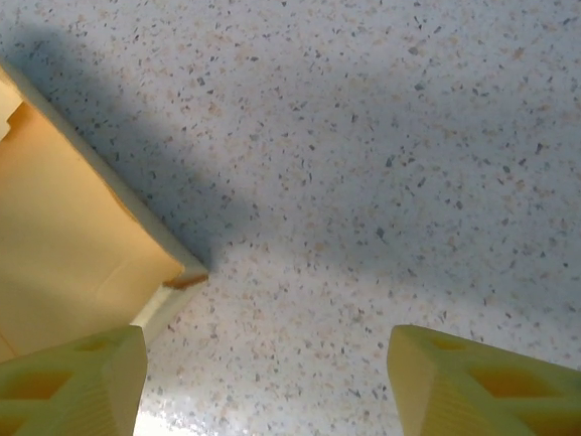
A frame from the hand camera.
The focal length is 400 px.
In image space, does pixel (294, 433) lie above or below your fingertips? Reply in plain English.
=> Pixel (294, 433) appears below the fingertips in the photo.
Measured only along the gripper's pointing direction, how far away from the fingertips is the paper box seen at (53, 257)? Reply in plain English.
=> The paper box seen at (53, 257) is 3.7 inches ahead.
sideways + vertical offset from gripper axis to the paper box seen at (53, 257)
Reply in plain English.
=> Aligning the claw with the paper box seen at (53, 257) in the tool frame takes 4.1 inches to the left and 1.6 inches down.
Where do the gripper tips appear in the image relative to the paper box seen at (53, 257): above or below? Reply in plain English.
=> The gripper tips appear below the paper box seen at (53, 257) in the image.
